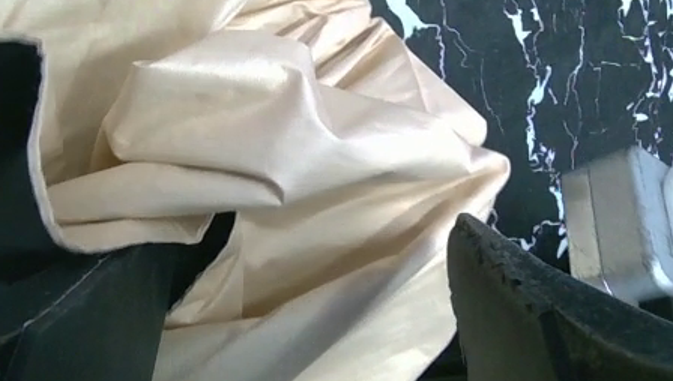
Compute the depth of the spot at 415,137 in camera coordinates. [centimeters]
Answer: 15.1 centimetres.
is the spot at 287,75 more distant from the lens than the spot at 573,159
Reply YES or NO.
Answer: NO.
What's the depth of the spot at 18,303 in this frame, in centimeters?
Answer: 8.7 centimetres.
Looking at this photo, is the spot at 229,62 or the spot at 379,240 farther from where the picture was taken?
Answer: The spot at 379,240.
Camera-to-spot at 487,108 range, in centimeters?
Answer: 31.2 centimetres.
I'm wondering how far the spot at 287,75 is from the spot at 487,108. [centimeters]
Answer: 20.2 centimetres.
